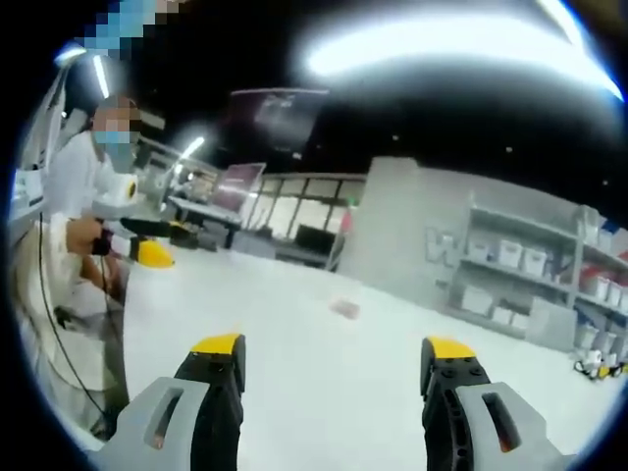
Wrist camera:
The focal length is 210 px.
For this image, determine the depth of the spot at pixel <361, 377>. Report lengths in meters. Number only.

0.227

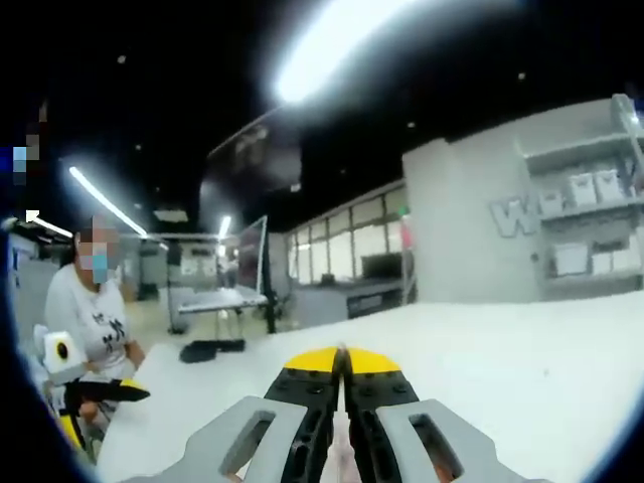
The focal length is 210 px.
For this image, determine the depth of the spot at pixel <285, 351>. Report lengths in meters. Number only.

0.512

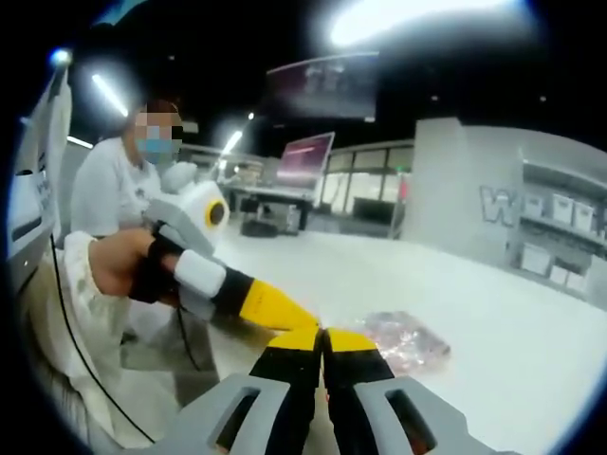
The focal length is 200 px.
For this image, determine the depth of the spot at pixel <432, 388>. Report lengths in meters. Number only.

0.097

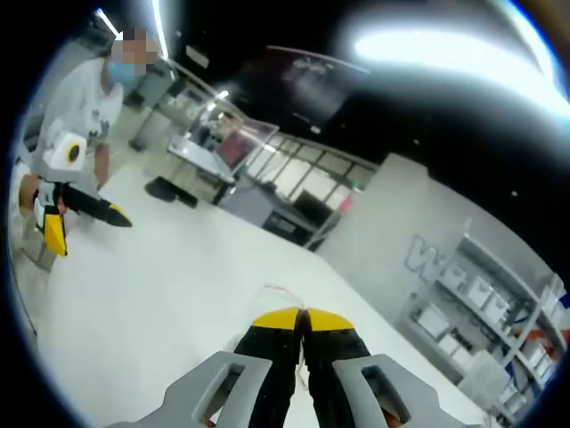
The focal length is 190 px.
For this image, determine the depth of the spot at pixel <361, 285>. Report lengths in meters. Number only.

2.530

